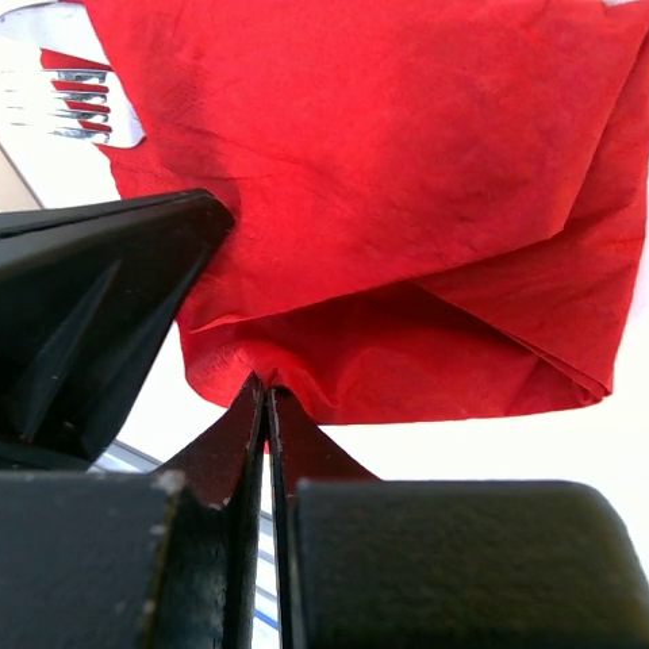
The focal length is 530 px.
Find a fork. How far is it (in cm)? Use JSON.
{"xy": [96, 114], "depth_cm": 20.2}
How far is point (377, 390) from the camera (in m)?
0.144
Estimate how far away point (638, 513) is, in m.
0.139
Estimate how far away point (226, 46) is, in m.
0.144
